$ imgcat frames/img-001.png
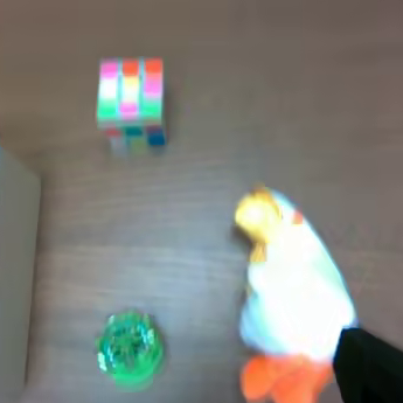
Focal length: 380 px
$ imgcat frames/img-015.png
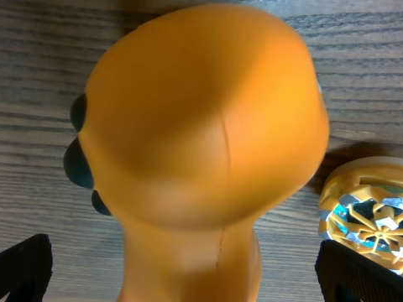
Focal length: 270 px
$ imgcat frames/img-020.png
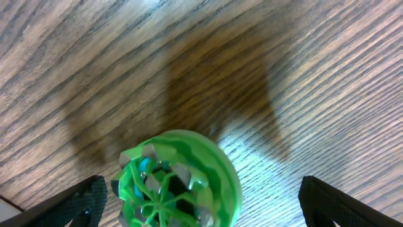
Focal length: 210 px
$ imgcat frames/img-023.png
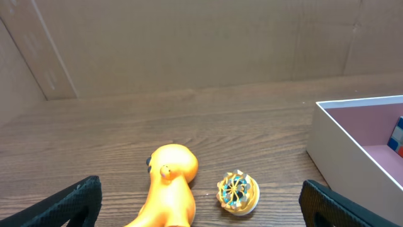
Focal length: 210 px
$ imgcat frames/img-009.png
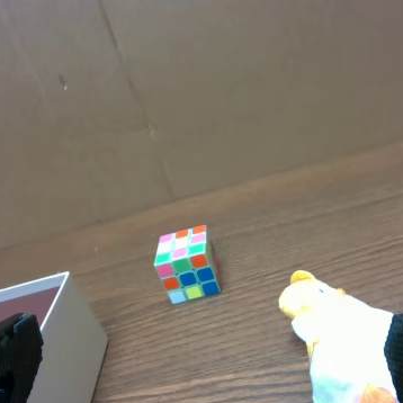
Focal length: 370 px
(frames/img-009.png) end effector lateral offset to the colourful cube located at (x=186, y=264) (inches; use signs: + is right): -1.0
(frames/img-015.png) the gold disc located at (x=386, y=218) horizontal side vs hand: right
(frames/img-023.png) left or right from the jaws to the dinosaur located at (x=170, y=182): left
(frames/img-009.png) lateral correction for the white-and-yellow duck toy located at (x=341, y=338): right
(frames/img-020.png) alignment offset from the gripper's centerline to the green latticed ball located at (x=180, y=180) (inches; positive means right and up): -0.3, 0.7
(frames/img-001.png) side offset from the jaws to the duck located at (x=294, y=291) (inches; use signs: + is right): 4.0
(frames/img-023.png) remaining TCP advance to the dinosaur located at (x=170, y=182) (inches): 3.9
